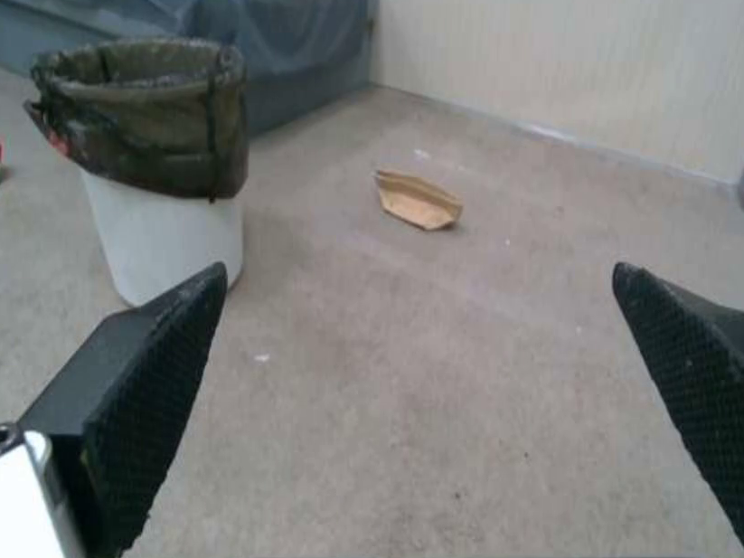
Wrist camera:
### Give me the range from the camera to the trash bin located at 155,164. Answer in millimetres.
approximately 533 millimetres

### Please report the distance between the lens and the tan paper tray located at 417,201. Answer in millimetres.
approximately 935 millimetres

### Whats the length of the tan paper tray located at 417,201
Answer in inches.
approximately 7.6 inches

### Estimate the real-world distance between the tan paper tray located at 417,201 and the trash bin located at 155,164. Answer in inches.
approximately 21.0 inches

